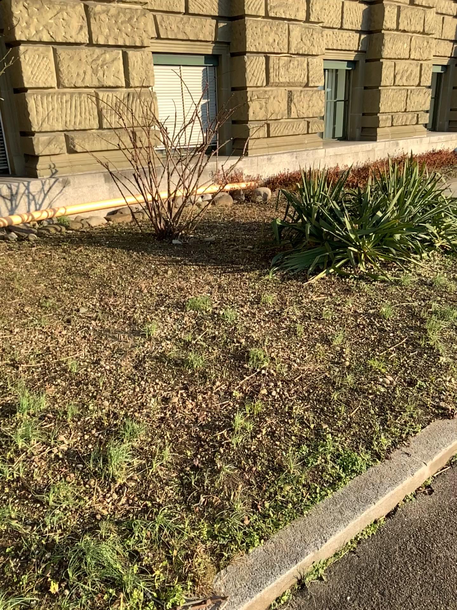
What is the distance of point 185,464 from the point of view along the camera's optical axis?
2.12 m

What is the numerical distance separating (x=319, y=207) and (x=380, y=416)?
2.74 meters

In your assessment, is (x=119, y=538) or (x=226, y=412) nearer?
(x=119, y=538)

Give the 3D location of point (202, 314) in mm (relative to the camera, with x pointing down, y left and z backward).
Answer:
(115, 179, -3602)

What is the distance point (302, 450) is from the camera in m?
2.22

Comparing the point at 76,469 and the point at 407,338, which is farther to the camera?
the point at 407,338

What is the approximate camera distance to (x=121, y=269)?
450cm

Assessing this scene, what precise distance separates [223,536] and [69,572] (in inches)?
20.6

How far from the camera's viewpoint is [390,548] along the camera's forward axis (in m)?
1.86

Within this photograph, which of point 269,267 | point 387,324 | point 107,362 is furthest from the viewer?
point 269,267

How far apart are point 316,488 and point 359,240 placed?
2.95 meters

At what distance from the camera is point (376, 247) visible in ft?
15.1

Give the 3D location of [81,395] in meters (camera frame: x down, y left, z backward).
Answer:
(0.50, 0.75, -2.60)

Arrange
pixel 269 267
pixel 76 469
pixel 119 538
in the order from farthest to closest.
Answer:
pixel 269 267 > pixel 76 469 > pixel 119 538

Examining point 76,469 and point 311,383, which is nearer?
point 76,469

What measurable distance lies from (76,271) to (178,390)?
214 centimetres

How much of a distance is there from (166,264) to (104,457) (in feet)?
8.79

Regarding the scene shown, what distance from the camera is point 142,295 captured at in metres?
3.93

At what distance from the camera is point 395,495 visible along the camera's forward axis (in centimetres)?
204

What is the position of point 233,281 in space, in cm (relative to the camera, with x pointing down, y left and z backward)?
(-14, -5, -422)

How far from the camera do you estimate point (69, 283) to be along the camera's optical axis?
4129mm

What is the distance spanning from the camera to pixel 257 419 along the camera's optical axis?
2.45 meters

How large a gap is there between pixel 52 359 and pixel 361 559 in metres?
1.97
